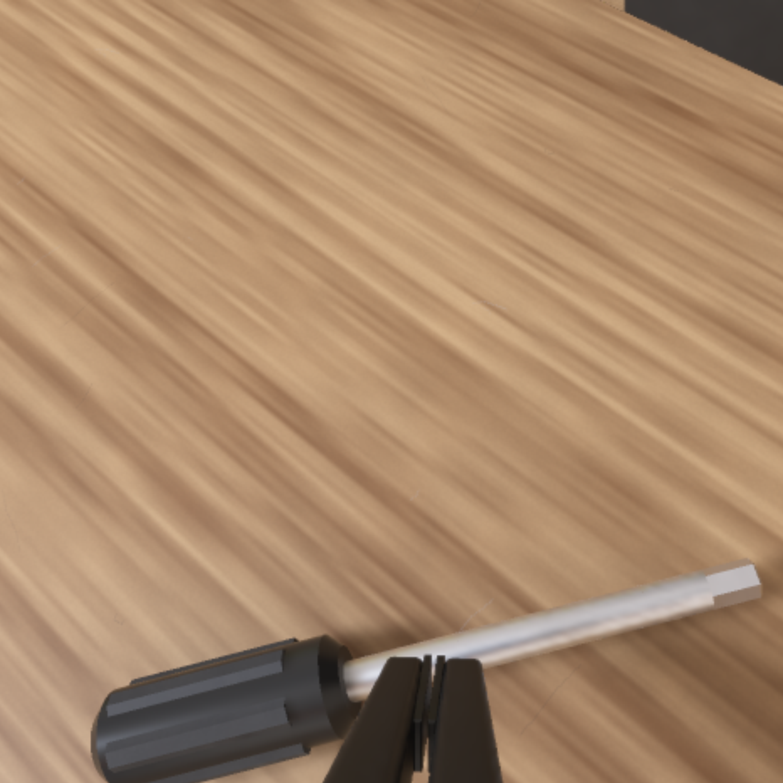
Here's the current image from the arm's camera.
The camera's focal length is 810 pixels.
Q: lateral offset of the screwdriver from the end effector's fingertips. Answer in centimetres. Write numbers in words.
left two centimetres
Q: lateral offset of the point at (178, 261) from the end effector's fingertips. Answer in centimetres. Write numbers in words.
left eight centimetres
Q: lateral offset of the point at (306, 214) from the end effector's fingertips. Answer in centimetres. Write numbers in words.
left four centimetres
Would the hand remain short of the point at (178, 261) following a 20 centimetres forward move along its axis? (yes/no)
no
Along the tool's pointing axis, how far past the tip is the point at (306, 214)? Answer in centimetres. Write numbers in words.
eleven centimetres
Compute the up-down displacement of the screwdriver from the gripper's pointing axis in the gripper's frame. Answer in centimetres. Write numbers in words.
down one centimetre
